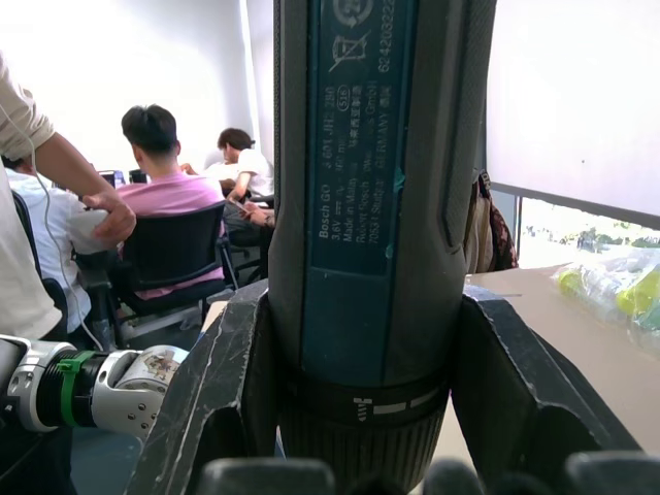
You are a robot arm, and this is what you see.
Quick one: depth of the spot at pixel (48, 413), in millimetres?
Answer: Approximately 312 mm.
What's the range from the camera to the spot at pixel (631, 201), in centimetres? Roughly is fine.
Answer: Approximately 89 cm.
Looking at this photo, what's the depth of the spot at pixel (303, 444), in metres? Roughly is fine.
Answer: Approximately 0.08 m.
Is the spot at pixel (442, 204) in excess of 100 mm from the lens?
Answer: Nope.
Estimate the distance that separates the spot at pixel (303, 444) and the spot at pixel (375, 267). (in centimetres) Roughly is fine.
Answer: Approximately 4 cm.
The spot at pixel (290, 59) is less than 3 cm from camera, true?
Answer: Nope.
